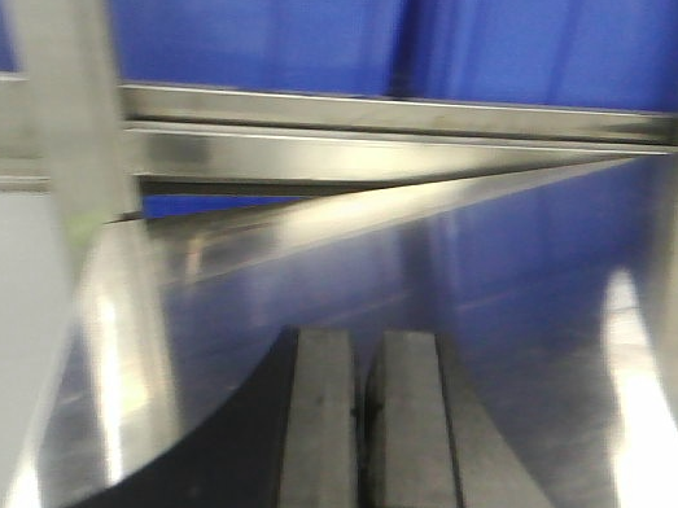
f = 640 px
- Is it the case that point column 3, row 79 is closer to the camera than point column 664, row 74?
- Yes.
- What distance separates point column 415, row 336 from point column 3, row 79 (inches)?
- 20.9 inches.
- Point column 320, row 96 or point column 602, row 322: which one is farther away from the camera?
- Point column 320, row 96.
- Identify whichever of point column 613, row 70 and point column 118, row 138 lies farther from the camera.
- Point column 613, row 70.
